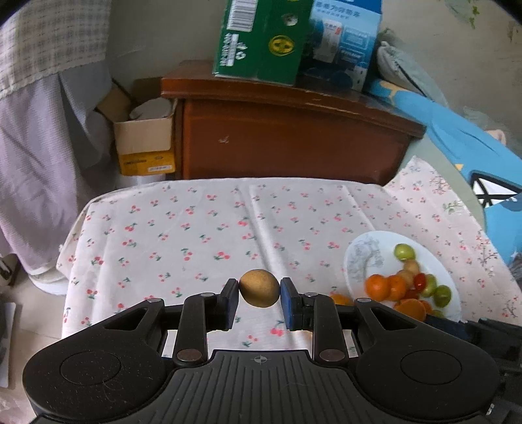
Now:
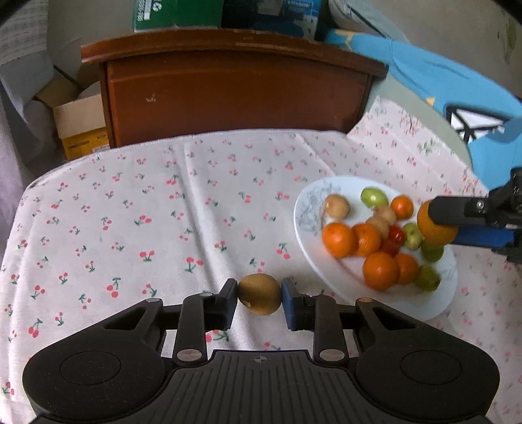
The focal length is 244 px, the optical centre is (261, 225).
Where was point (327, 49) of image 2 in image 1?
[378, 112]
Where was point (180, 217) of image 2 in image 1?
[254, 257]
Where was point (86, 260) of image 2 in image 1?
[172, 286]
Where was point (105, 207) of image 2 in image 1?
[184, 239]
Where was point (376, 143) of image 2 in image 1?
[407, 197]
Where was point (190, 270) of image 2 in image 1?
hidden
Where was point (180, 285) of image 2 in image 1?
[259, 314]
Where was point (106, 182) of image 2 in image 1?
[180, 213]
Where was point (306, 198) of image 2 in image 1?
[353, 250]
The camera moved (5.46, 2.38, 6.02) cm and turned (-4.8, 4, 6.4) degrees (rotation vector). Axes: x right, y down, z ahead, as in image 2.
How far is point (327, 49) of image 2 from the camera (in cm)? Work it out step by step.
In image 1: (378, 112)
Lens distortion: too large to triangulate
Depth by eye ≈ 28.9 cm
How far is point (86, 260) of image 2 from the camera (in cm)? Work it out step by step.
In image 1: (172, 286)
Lens distortion: too large to triangulate
Depth by eye ≈ 18.0 cm
